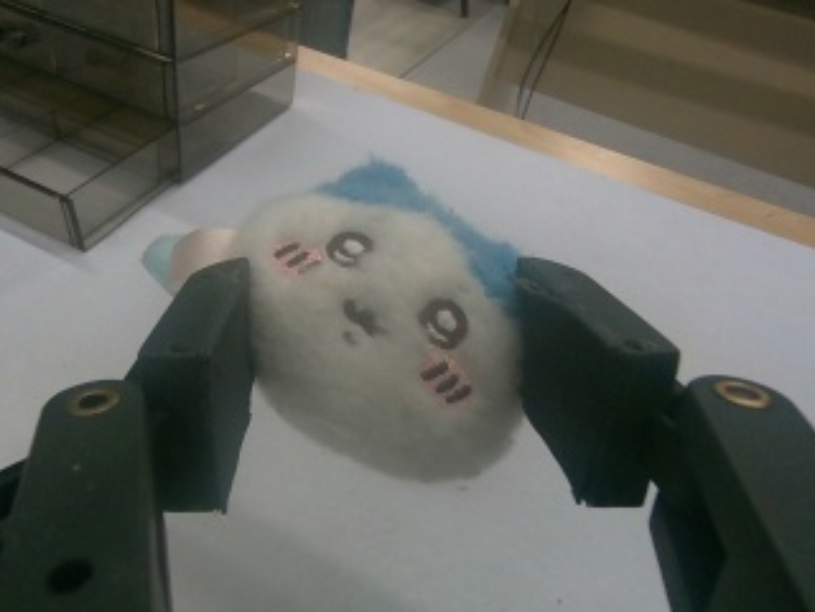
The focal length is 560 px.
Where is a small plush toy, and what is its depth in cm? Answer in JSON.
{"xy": [385, 337], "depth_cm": 9.1}
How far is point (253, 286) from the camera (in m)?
0.096
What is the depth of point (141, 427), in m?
0.065
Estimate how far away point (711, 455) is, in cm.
6.2
